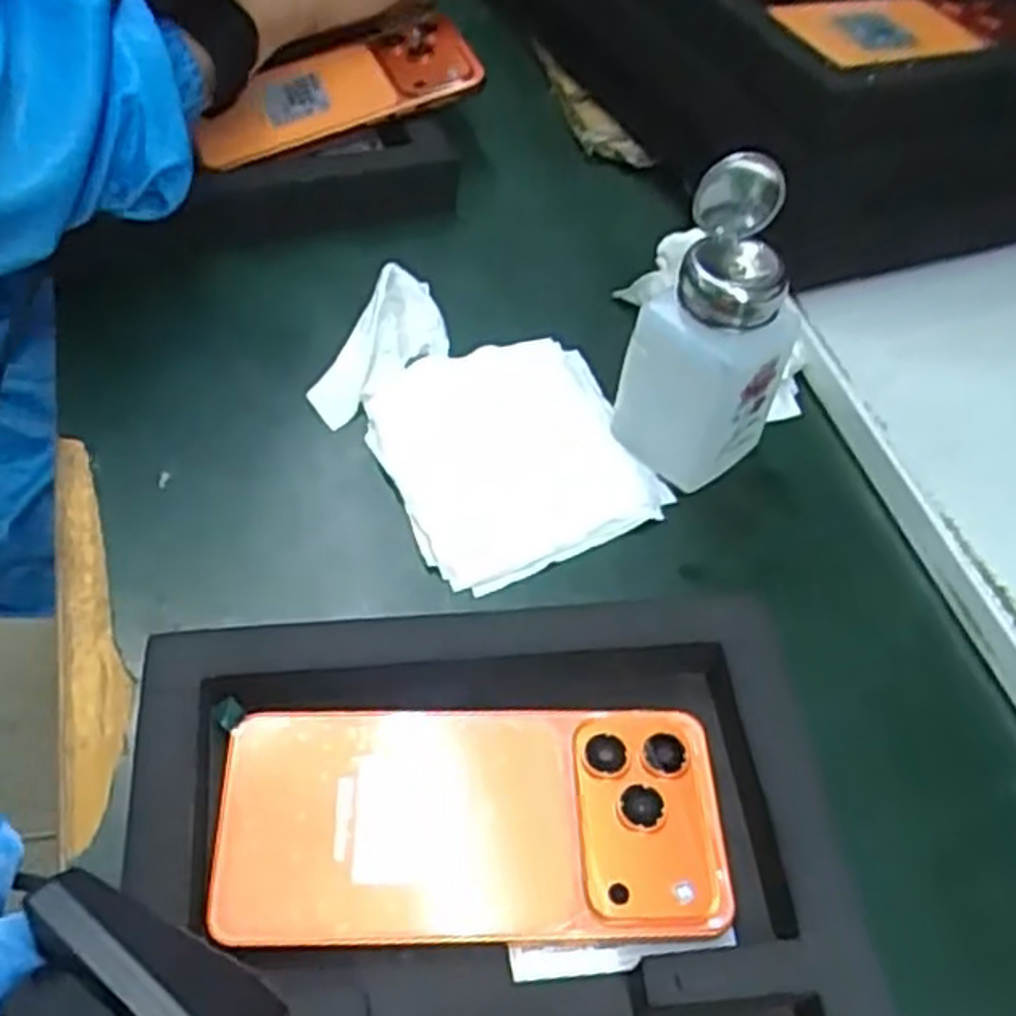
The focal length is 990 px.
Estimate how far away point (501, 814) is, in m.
0.319
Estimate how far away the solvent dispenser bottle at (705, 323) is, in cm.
39.8
